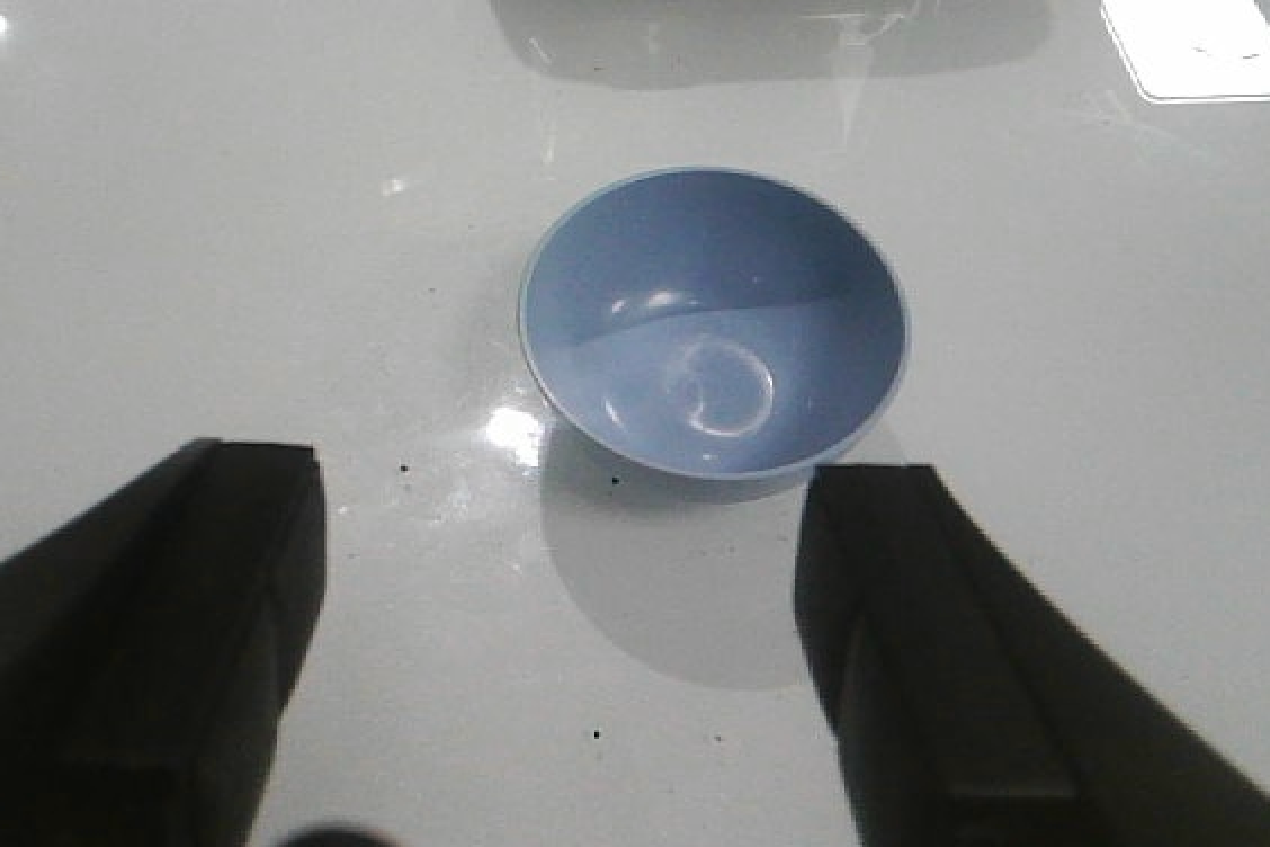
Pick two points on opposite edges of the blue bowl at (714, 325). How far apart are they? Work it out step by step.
Actual span ≈ 13.3 cm
Opposite edges: (519, 325), (906, 325)
Span in the image = 906 − 519 = 387 px
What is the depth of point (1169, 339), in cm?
43.4
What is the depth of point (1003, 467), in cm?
40.2
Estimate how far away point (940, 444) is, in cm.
40.9
